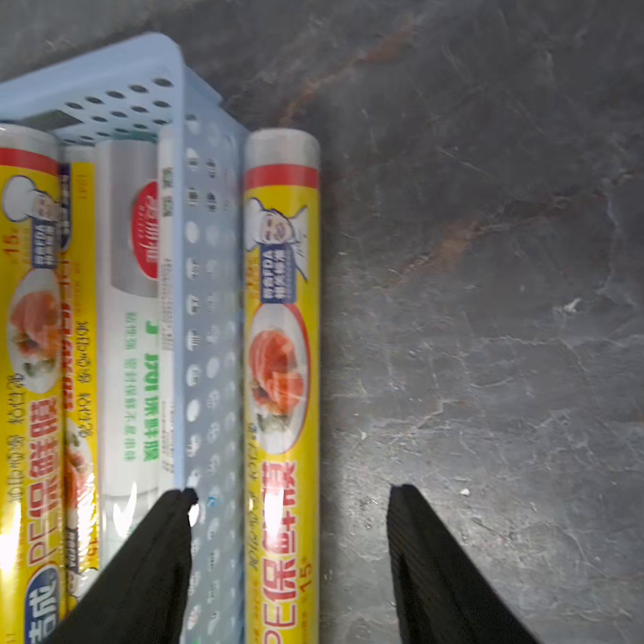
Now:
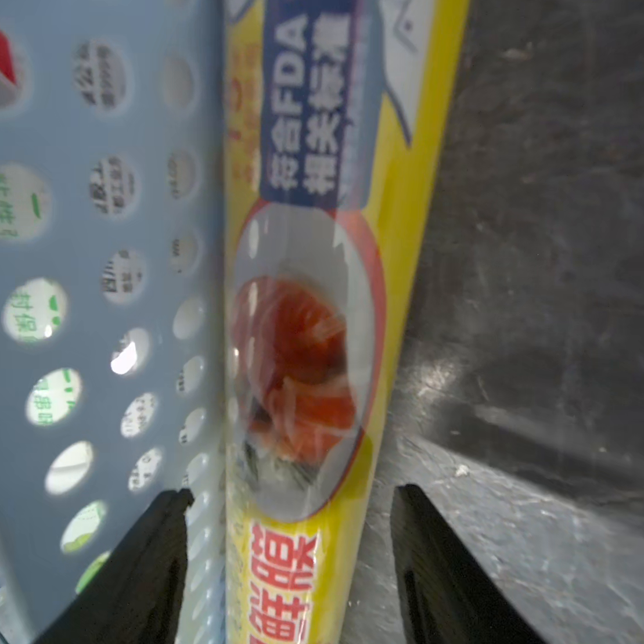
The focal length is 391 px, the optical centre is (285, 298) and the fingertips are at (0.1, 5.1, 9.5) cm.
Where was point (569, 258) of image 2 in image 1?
[376, 320]
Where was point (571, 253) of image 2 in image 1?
[377, 318]
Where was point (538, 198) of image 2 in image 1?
[361, 299]
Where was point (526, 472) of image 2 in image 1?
[388, 422]
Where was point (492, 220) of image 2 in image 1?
[348, 310]
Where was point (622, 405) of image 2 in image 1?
[410, 375]
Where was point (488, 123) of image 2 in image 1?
[339, 276]
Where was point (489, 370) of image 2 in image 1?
[361, 375]
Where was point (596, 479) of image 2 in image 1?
[414, 414]
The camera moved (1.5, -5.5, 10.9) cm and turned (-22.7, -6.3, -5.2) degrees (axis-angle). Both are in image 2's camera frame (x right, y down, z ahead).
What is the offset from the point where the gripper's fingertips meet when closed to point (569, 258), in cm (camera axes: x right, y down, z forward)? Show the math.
In image 1: (376, 320)
Lens distortion: small
Without the rotation = (376, 320) rotated by (22.7, 6.3, 5.2) degrees = (435, 169)
Parallax in x = 435 - 569 = -134 px
Pixels from centre = 435 - 285 = 150 px
Depth = (focal length · move right - pixels from centre · move ahead) / parallax = (391 · 1.5 - 150 · 10.9) / (-134) = (586.5 - 1635) / (-134) = -1048.5 / (-134) = 7.8 cm
Right of the camera = (x - centre x) · depth / focal length = (569 - 285) · 7.8 / 391 = 5.7 cm
Down from the camera = (y - centre y) · depth / focal length = (258 - 298) · 7.8 / 391 = -0.8 cm
Offset = (right, down, depth) - fingertips = (5.7, -0.8, 7.8) - (0.1, 5.1, 9.5) = (5.6, -5.9, -1.7) cm
Between the fingers? no
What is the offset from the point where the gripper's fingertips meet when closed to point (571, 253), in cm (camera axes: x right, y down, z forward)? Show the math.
In image 1: (377, 318)
Lens distortion: small
Without the rotation = (377, 318) rotated by (22.7, 6.3, 5.2) degrees = (436, 167)
Parallax in x = 436 - 571 = -135 px
Pixels from centre = 436 - 285 = 151 px
Depth = (focal length · move right - pixels from centre · move ahead) / parallax = (391 · 1.5 - 151 · 10.9) / (-135) = (586.5 - 1645.9) / (-135) = -1059.4 / (-135) = 7.8 cm
Right of the camera = (x - centre x) · depth / focal length = (571 - 285) · 7.8 / 391 = 5.7 cm
Down from the camera = (y - centre y) · depth / focal length = (253 - 298) · 7.8 / 391 = -0.9 cm
Offset = (right, down, depth) - fingertips = (5.7, -0.9, 7.8) - (0.1, 5.1, 9.5) = (5.6, -6.0, -1.7) cm
Between the fingers? no
